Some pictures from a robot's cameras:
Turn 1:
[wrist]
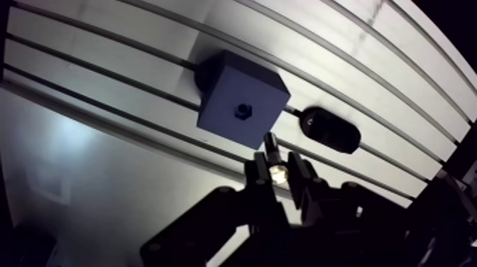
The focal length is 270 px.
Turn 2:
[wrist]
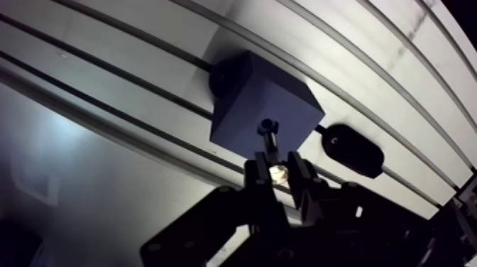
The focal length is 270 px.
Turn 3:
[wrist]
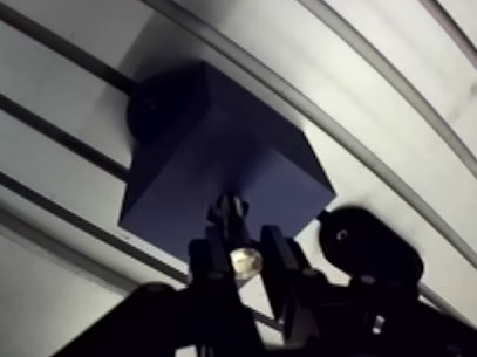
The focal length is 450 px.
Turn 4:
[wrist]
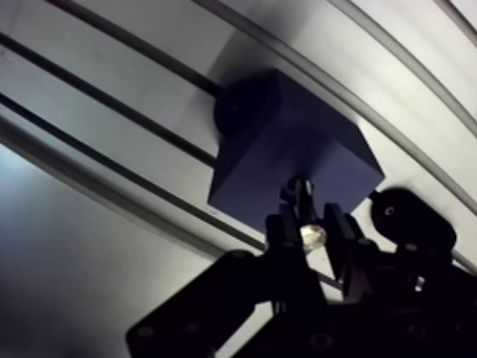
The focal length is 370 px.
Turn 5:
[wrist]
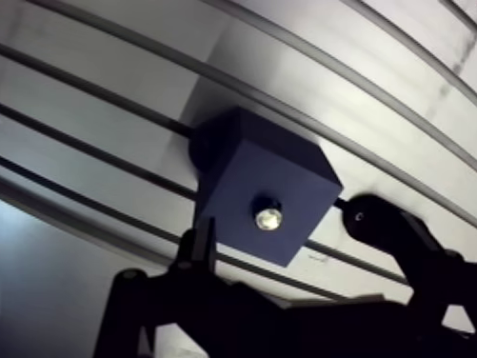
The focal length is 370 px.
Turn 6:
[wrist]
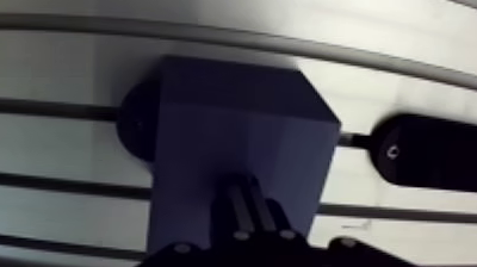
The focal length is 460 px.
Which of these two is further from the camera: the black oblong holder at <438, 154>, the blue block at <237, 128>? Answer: The black oblong holder
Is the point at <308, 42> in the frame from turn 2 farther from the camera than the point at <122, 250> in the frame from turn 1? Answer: No
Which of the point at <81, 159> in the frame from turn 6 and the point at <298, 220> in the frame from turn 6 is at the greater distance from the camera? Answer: The point at <81, 159> in the frame from turn 6
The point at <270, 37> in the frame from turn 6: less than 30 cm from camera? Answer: Yes
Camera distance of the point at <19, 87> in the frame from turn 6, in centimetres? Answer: 23.0 cm
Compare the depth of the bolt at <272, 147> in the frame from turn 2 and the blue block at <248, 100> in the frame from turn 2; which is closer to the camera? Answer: The bolt
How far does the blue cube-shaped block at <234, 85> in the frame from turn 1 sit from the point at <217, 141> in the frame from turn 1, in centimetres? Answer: 13.1 cm
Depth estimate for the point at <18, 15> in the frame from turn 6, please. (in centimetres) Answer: 21.9 cm
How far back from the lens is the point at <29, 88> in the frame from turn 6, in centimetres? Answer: 23.1 cm
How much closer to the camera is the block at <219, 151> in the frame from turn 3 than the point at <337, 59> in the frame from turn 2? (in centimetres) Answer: 7.4 cm
